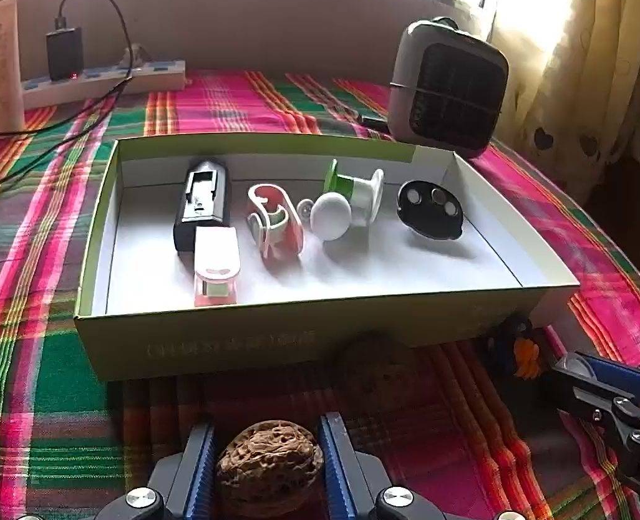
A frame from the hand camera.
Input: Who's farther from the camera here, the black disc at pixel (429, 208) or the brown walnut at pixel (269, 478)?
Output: black disc
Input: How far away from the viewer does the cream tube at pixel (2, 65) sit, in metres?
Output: 0.233
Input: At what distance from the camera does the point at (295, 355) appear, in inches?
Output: 5.5
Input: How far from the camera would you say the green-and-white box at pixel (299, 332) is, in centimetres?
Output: 13.0
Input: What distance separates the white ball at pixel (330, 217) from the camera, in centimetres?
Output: 20.0
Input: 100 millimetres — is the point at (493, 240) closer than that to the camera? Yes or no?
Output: no
